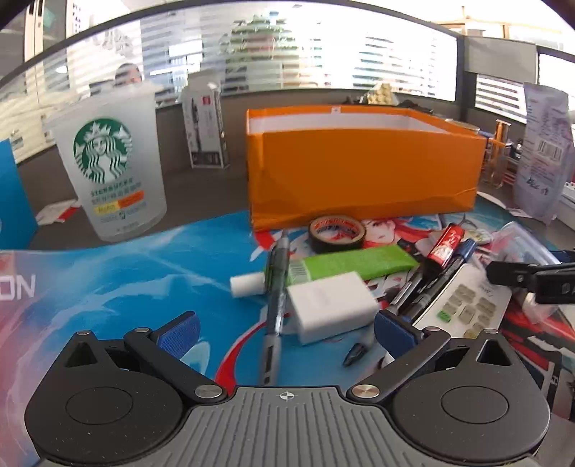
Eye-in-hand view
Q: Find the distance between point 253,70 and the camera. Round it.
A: 43 centimeters
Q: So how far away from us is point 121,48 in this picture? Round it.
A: 32 centimeters
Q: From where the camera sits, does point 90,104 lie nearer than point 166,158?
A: Yes
